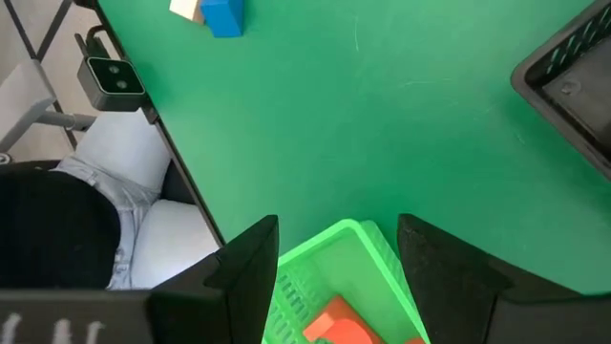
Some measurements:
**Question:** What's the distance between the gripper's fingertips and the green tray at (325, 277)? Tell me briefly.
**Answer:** Close to 14.2 centimeters.

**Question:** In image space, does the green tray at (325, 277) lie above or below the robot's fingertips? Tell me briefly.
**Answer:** In the camera image, the green tray at (325, 277) is below the robot's fingertips.

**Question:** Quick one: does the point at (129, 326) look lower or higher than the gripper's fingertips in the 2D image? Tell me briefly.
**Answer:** The point at (129, 326) is lower in the 2D image.

